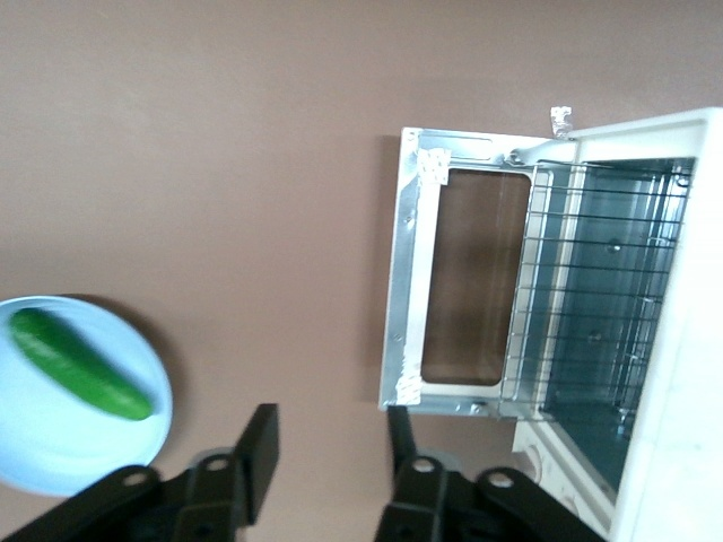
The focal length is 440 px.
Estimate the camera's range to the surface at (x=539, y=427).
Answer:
Around 41.9 cm.
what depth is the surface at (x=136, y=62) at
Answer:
Maybe 39.8 cm.
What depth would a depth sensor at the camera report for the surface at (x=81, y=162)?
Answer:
Around 41.3 cm.
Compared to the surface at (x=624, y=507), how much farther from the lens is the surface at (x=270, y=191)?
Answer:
That's about 13.5 cm.
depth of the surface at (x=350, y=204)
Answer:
Estimated at 44.0 cm.
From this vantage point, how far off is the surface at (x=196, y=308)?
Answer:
45.3 cm or so.
